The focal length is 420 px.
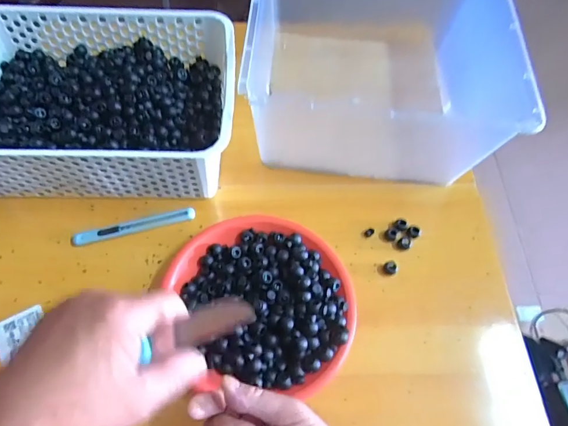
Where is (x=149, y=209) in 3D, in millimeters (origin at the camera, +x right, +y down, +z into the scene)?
(-161, -4, 499)

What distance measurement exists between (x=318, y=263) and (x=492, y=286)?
206mm

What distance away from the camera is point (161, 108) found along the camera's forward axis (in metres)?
0.479

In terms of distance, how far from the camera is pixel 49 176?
17.10 inches

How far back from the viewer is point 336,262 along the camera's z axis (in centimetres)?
45.2

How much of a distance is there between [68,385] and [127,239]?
266mm

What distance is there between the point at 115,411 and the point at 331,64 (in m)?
0.544

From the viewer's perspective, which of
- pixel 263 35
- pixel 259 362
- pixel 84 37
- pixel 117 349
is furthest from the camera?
pixel 263 35

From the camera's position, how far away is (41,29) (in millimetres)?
498

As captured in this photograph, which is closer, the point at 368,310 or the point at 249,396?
the point at 249,396

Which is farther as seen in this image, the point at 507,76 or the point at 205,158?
the point at 507,76

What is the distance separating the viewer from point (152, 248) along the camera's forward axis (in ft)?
1.545

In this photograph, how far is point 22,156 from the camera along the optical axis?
407 mm

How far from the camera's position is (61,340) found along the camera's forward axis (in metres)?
0.233

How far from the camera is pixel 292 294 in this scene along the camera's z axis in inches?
16.86

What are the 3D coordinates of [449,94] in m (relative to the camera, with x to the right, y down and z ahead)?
(0.234, -0.168, 0.603)

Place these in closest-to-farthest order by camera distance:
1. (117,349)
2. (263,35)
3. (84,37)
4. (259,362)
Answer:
(117,349) < (259,362) < (84,37) < (263,35)

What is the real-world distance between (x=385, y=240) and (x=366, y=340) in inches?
4.72

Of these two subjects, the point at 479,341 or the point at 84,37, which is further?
the point at 84,37

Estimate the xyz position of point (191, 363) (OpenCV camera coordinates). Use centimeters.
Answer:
(-6.3, 10.2, 28.2)

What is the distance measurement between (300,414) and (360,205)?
266 millimetres

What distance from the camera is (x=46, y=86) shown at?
1.612 ft

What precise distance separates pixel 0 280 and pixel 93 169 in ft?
0.525
